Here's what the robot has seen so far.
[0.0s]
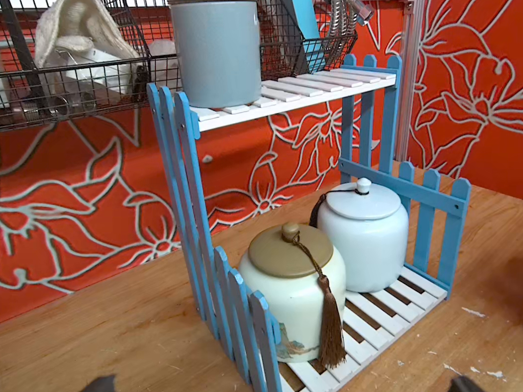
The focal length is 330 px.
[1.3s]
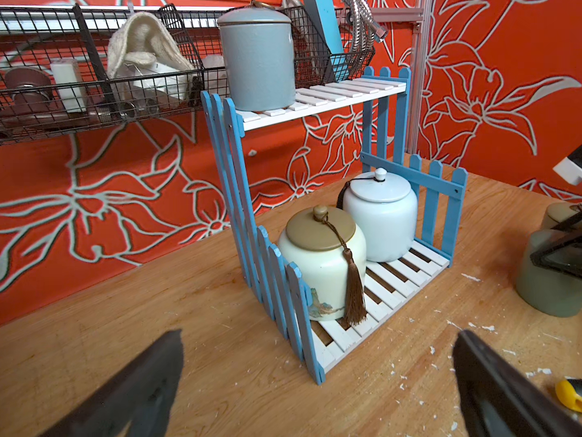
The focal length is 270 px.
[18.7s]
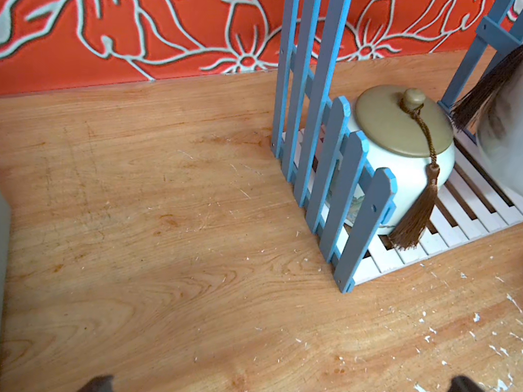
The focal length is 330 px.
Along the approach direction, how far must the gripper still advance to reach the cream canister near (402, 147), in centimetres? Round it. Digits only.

22

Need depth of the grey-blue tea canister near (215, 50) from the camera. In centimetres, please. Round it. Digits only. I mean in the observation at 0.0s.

28

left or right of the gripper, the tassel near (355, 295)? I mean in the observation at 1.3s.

right

